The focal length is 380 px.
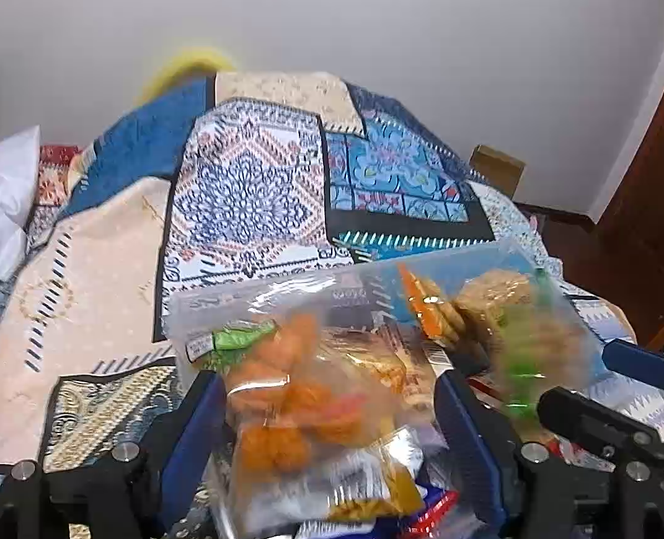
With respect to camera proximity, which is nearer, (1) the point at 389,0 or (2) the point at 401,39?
(1) the point at 389,0

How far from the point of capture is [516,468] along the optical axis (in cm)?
7.0

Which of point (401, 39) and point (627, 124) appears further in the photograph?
point (627, 124)

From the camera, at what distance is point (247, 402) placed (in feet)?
0.446

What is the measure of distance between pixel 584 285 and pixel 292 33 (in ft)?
5.479

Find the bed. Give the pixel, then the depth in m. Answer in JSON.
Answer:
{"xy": [96, 225], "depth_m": 0.312}

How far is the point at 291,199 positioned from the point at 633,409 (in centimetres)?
41.7

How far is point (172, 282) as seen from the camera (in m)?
0.299

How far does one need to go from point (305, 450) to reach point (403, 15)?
135.6 cm

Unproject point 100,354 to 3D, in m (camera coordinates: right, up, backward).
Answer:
(-0.172, -0.062, -0.240)

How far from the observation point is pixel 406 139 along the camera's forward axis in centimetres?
52.7

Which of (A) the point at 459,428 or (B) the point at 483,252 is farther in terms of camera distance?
(B) the point at 483,252

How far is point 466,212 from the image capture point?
1.587 ft

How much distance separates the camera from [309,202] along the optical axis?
41.8 centimetres

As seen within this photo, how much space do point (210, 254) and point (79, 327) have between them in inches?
5.18

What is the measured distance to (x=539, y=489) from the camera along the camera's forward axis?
0.199 feet

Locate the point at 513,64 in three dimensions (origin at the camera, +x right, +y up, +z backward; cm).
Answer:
(72.0, 82.2, -123.8)

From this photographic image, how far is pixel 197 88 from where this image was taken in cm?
47.4
